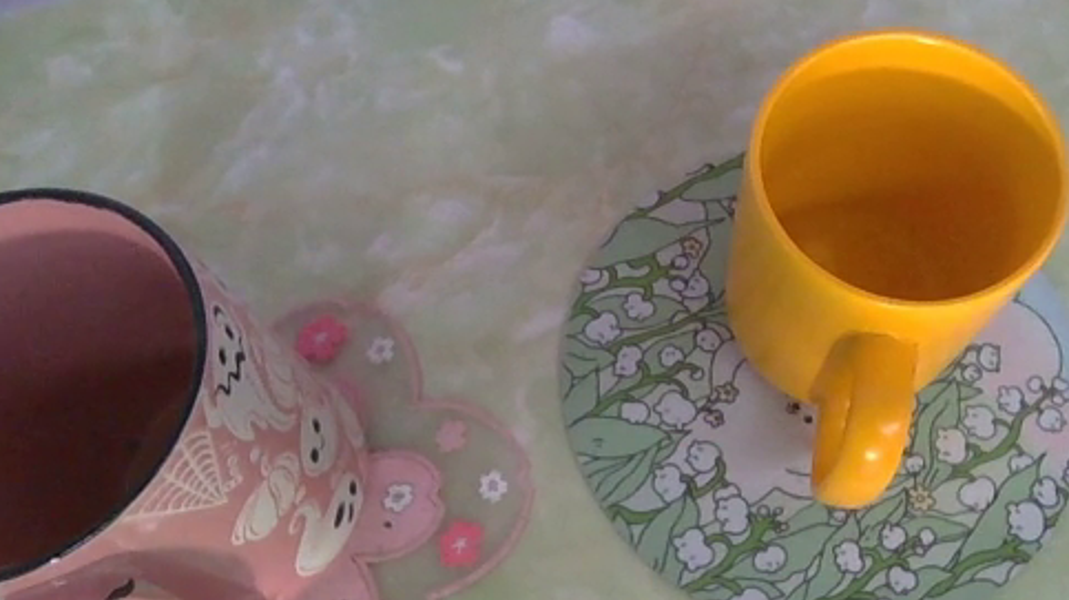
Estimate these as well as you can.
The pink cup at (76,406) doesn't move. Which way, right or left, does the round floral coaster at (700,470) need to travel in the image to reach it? left
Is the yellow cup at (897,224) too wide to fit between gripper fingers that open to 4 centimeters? yes
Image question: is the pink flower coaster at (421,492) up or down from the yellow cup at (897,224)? down
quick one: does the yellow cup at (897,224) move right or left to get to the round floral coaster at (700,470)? left
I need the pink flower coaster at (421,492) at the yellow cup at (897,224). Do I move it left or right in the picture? right
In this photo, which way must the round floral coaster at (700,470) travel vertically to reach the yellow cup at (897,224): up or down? up
